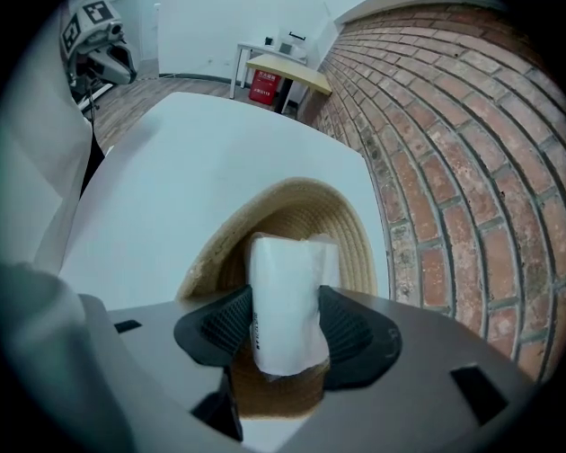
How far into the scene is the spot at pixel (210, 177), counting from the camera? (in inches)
approximately 7.3 in
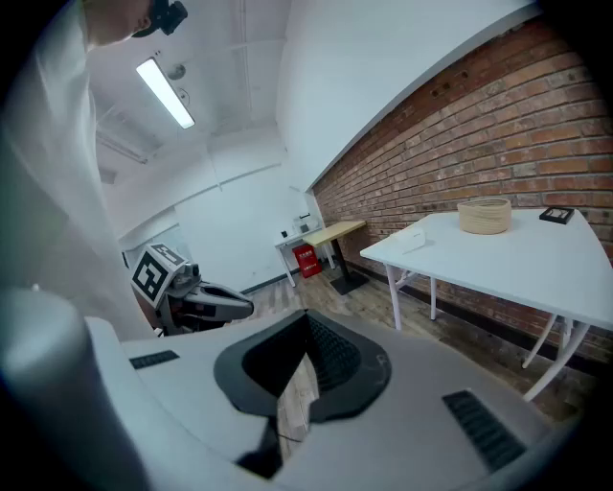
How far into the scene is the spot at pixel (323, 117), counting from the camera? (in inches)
approximately 45.0 in
